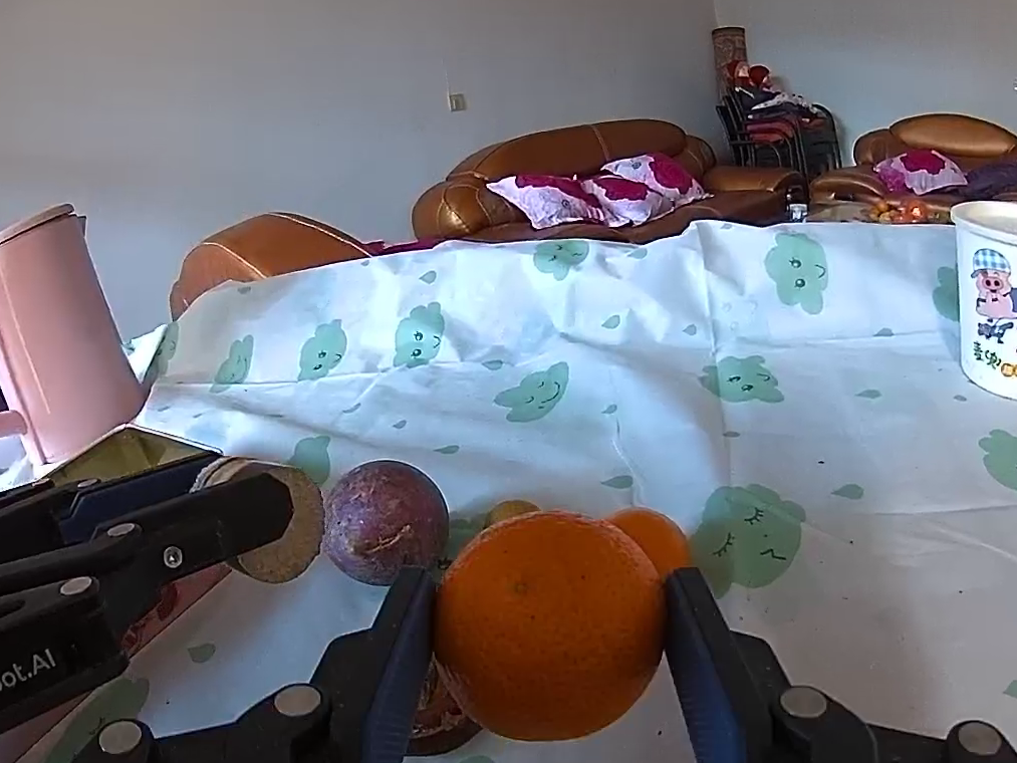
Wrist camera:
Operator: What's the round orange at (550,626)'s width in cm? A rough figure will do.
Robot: About 4 cm
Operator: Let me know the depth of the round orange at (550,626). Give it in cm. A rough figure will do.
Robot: About 10 cm
